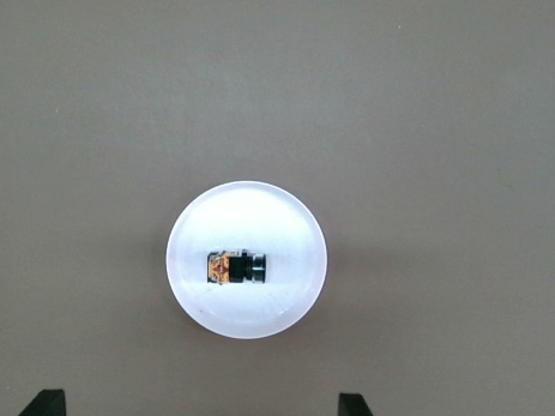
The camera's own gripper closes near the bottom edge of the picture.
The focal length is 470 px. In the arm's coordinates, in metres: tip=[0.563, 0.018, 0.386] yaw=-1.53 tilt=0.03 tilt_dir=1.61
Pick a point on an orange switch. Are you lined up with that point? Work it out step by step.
Orange switch: at (235, 267)
Going straight down, the gripper lands at: (235, 249)
Offset right in the image ≈ 0.000 m
Offset up in the image ≈ -0.018 m
Image right, in the arm's axes = (cos(yaw), sin(yaw)) = (cos(-1.53), sin(-1.53)) = (0.041, -0.999)
Image up, in the arm's axes = (-sin(yaw), cos(yaw)) = (0.999, 0.041)
Move = offset right * image right + offset up * image up = 0.000 * (0.041, -0.999) + (-0.018) * (0.999, 0.041) = (-0.018, -0.001) m
New position = tip + move = (0.563, 0.018) + (-0.018, -0.001) = (0.545, 0.017) m
Length of the move = sqrt((-0.018)^2 + (-0.001)^2) = 0.018 m
Lined up (within 0.02 m)? 0.018 < 0.02, so yes
